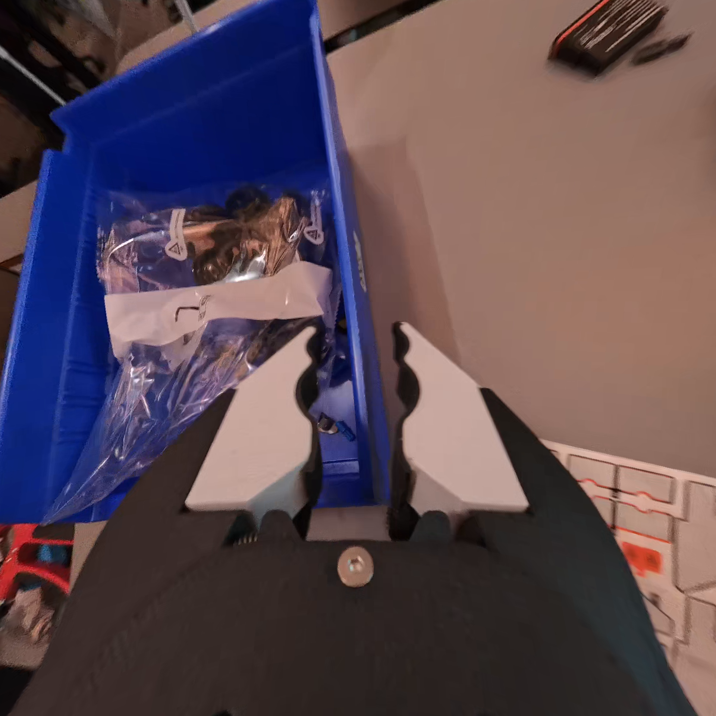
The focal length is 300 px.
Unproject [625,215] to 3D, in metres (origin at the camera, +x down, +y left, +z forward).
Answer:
(-0.091, -0.170, 0.192)

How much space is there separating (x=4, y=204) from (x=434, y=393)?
3.058 feet

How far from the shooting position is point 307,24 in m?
0.190

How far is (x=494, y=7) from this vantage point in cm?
25.5

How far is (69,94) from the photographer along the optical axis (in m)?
1.618

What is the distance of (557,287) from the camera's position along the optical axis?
19.4 centimetres

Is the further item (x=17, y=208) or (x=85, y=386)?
(x=17, y=208)

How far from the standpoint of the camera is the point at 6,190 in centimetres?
211.8

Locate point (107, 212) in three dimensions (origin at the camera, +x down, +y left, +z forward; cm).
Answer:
(-11.3, 19.4, 23.3)

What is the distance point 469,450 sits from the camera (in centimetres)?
7.3

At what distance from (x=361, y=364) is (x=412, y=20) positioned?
1.171 ft

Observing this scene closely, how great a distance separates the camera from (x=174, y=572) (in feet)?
0.169

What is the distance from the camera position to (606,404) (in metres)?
0.173

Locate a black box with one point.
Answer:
(608, 35)

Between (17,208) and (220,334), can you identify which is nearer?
(220,334)

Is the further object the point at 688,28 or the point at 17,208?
the point at 17,208

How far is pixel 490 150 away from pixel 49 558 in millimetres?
604

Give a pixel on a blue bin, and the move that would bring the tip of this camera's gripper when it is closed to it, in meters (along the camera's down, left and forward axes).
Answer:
(194,128), offset (-0.170, 0.132, 0.090)

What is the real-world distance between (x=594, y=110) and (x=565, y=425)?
0.726 feet
